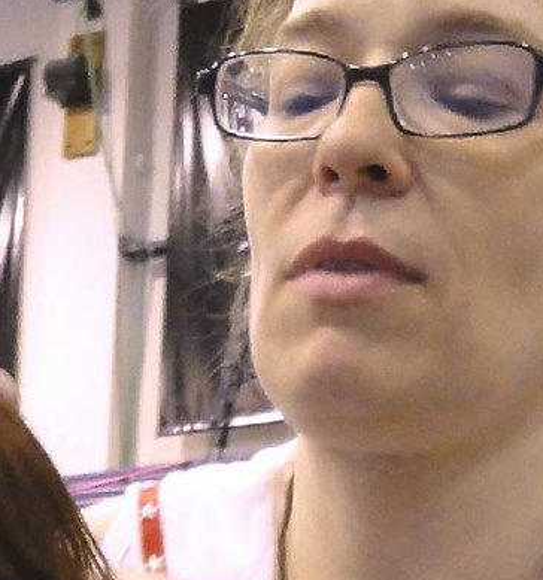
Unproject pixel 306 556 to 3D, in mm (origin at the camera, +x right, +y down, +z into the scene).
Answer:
(20, 151, 949)

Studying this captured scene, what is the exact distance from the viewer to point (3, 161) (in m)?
3.75

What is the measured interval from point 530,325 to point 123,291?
268 centimetres

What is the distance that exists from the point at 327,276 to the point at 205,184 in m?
2.55

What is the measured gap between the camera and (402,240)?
0.82 m

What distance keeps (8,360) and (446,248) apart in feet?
9.41

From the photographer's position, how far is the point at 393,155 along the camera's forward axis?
841mm

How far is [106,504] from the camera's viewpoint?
1.02 meters

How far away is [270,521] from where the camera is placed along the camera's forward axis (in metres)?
0.97

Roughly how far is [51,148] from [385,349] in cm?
294

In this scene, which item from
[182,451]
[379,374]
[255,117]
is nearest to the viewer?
[379,374]

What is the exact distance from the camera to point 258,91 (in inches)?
39.3

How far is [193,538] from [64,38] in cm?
285

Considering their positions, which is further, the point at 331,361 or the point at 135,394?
the point at 135,394

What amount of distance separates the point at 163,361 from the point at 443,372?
8.43ft

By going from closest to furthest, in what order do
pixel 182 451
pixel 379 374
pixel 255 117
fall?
pixel 379 374 < pixel 255 117 < pixel 182 451

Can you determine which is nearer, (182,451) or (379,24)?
(379,24)

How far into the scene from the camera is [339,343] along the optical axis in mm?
824

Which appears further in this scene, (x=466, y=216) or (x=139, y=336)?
(x=139, y=336)

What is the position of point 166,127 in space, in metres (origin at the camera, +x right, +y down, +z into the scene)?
(-0.22, -0.34, 3.57)

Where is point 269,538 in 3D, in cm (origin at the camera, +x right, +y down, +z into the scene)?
(0, 14, 96)

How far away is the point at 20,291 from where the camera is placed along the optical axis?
3.65m

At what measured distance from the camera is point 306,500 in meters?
0.95
